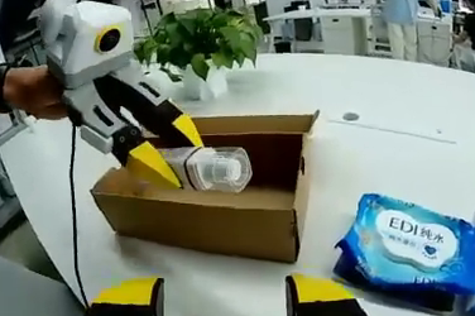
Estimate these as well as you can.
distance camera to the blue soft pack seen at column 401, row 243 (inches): 9.1
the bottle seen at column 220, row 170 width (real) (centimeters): 3.2
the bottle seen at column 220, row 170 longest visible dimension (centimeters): 6.2
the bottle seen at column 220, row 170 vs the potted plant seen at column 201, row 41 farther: potted plant
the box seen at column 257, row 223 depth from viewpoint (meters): 0.274
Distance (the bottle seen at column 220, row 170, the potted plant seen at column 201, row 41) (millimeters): 604
